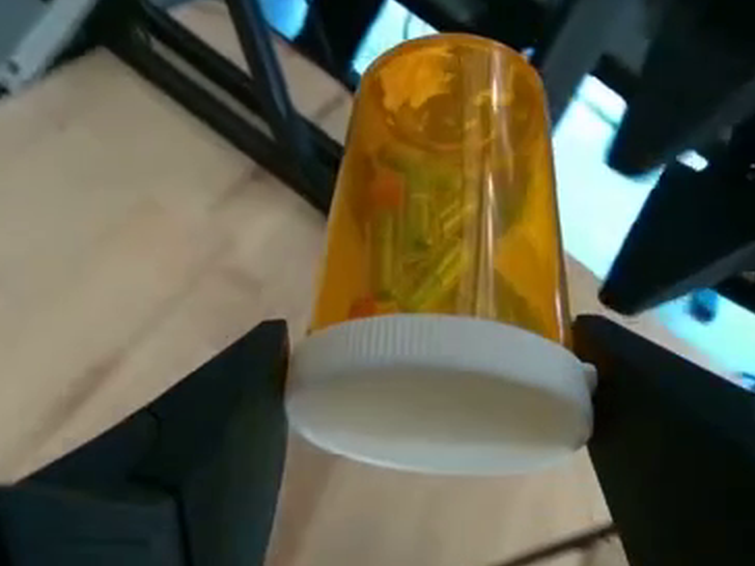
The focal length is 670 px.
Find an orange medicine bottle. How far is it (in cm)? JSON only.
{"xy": [440, 384], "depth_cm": 8.8}
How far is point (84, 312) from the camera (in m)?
0.47
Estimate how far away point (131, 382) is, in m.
0.46
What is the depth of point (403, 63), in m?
0.13
